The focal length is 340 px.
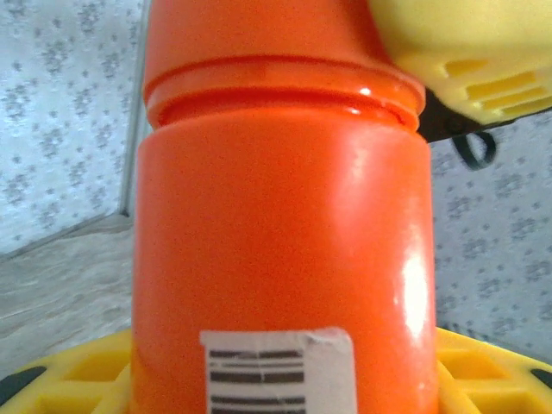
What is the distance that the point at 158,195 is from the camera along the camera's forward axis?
5.1 centimetres

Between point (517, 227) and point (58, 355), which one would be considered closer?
point (58, 355)

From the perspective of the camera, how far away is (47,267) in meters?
0.508

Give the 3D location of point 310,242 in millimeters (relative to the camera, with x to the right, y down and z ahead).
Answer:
(4, 5, 47)

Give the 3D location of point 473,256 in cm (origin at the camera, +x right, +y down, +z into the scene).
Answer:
(36.6, 9.3, 63.6)

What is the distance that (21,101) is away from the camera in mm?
467

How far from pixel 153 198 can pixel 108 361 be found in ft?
0.132

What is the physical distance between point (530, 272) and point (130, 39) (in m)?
0.861

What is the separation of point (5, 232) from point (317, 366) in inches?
24.58

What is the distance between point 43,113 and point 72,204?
0.600 ft

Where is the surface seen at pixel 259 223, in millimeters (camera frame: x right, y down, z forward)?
(-3, 2, 47)

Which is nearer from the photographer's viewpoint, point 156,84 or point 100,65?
point 156,84

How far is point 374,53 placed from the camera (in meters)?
0.048

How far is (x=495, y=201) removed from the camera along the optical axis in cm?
60.2

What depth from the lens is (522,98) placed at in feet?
0.215

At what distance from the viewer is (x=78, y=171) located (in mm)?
609

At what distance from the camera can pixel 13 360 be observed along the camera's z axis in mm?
364

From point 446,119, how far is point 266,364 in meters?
0.101

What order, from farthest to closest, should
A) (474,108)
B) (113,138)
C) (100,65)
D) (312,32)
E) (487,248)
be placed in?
1. (113,138)
2. (487,248)
3. (100,65)
4. (474,108)
5. (312,32)

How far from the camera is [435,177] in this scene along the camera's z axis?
2.022ft

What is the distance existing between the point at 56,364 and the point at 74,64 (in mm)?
603

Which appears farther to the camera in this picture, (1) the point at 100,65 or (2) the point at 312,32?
(1) the point at 100,65

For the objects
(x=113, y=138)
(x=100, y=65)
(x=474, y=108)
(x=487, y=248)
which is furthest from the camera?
(x=113, y=138)
